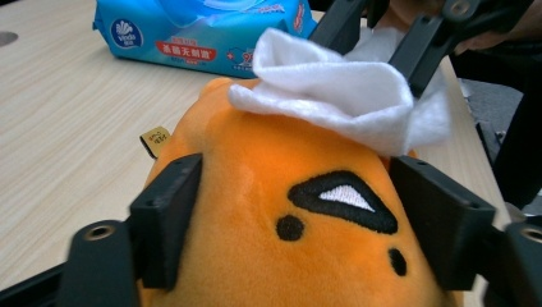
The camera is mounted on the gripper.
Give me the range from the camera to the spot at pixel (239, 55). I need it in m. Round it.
0.25m
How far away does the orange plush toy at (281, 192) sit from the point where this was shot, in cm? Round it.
7cm
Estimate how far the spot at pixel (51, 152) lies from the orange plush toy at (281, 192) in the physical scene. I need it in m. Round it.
0.20m
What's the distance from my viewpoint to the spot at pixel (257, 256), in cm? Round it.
6cm
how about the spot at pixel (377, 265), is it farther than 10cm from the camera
no
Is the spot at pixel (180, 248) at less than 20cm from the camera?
yes
